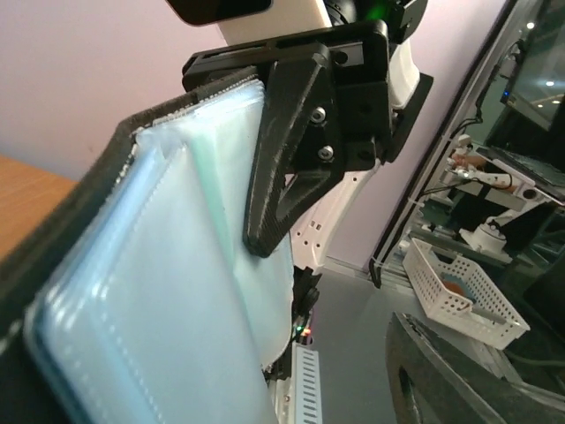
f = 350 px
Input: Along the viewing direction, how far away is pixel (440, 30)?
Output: ~67.0 centimeters
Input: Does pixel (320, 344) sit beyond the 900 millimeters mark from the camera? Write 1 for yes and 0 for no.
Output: 0
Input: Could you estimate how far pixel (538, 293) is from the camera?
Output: ~182.9 centimeters
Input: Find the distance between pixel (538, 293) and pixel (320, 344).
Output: ~180.8 centimeters
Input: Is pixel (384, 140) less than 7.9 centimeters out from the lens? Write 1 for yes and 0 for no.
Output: 0
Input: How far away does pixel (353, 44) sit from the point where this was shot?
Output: ~14.8 centimeters
